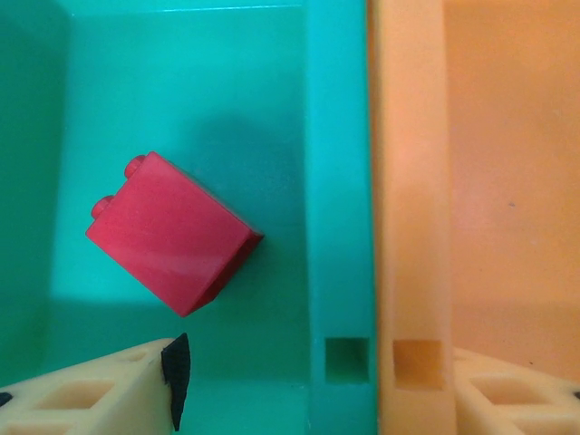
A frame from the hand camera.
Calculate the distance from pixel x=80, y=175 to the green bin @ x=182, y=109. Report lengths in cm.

4.6 cm.

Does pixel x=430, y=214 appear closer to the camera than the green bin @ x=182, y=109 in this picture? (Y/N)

Y.

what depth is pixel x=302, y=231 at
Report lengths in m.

0.128 m.

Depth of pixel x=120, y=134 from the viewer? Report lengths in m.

0.135 m.

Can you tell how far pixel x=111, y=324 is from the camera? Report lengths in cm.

13.0 cm.

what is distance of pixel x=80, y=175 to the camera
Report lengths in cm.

13.3 cm.

